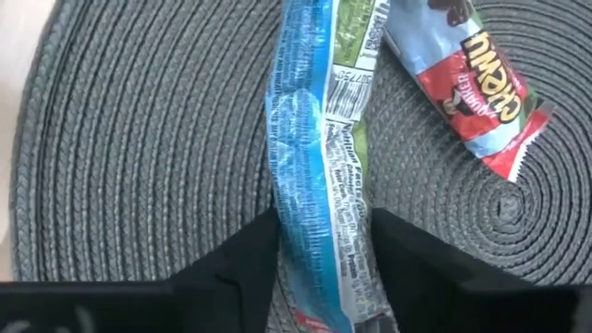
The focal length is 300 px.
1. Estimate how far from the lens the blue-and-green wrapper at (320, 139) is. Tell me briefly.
The depth is 8.9 cm.
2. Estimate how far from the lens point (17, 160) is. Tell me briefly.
The depth is 10.6 cm.
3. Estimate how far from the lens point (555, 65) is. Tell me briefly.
The depth is 13.5 cm.
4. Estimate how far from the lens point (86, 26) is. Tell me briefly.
The depth is 10.7 cm.
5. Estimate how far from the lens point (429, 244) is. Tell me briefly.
The depth is 7.6 cm.
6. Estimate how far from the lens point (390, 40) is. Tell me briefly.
The depth is 10.8 cm.
